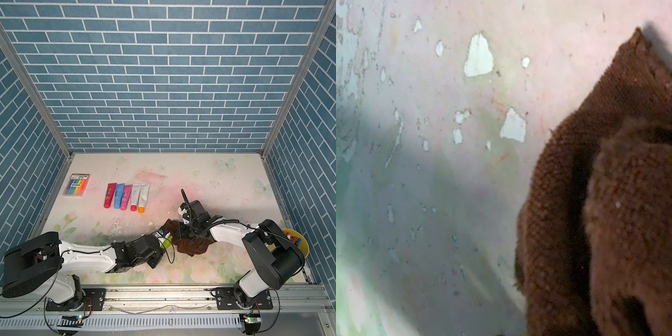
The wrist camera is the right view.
depth at the surface at 498,317: 6.7 inches
measured depth of the surface at 481,234: 6.8 inches
the surface at 652,331 or the surface at 618,118 farther away: the surface at 618,118
the surface at 498,317 to the surface at 618,118 straight line: 4.5 inches
camera-to-surface at 424,160 distance: 8.2 inches
